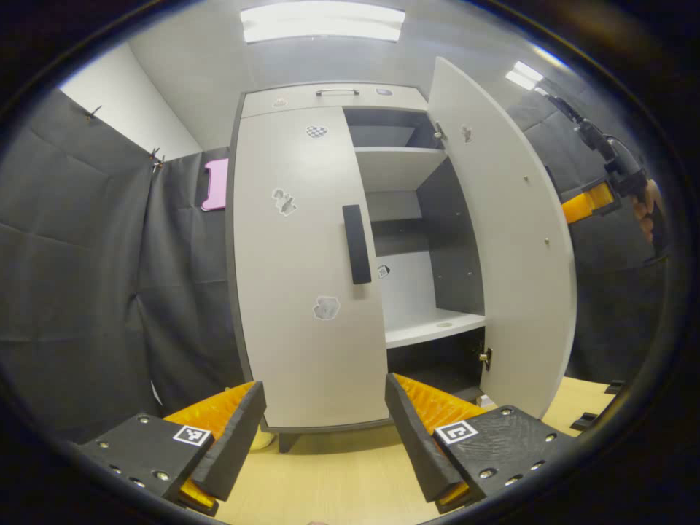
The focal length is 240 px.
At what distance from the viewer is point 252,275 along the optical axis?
15.96 inches

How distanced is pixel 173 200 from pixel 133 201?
0.232 m

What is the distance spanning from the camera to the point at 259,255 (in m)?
0.411

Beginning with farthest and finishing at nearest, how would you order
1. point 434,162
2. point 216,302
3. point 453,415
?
point 216,302
point 434,162
point 453,415

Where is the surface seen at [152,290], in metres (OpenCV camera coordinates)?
(-0.912, 0.146, 0.795)

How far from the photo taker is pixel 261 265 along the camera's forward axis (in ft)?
1.342

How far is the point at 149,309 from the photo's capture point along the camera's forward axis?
2.531 ft

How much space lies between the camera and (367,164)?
530 mm

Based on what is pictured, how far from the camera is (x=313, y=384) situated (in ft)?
1.277

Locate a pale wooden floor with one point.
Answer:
(331, 474)

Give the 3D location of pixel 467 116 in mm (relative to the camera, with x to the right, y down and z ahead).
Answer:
(261, -349, 356)

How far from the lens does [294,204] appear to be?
0.430 metres

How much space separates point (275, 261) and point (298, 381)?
0.268 meters

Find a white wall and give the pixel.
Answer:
[130, 109]

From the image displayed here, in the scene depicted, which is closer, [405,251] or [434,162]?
[434,162]

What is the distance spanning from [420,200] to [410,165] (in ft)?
0.610

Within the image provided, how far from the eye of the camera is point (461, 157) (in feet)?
1.432

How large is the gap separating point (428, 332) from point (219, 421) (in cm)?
42.3

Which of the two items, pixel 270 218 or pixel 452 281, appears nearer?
pixel 270 218
